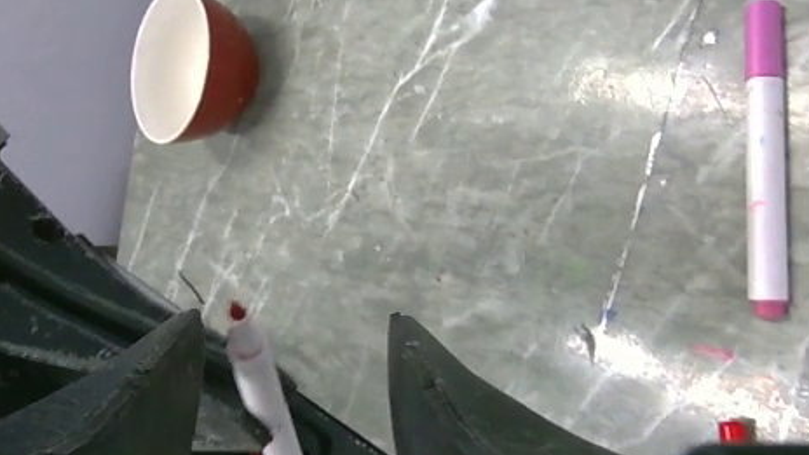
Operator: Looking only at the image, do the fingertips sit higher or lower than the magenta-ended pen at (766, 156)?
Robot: lower
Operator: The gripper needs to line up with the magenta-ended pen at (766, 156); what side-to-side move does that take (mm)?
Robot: right: 177mm
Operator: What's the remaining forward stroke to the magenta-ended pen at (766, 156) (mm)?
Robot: 114mm
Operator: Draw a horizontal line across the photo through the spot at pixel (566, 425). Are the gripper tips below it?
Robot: no
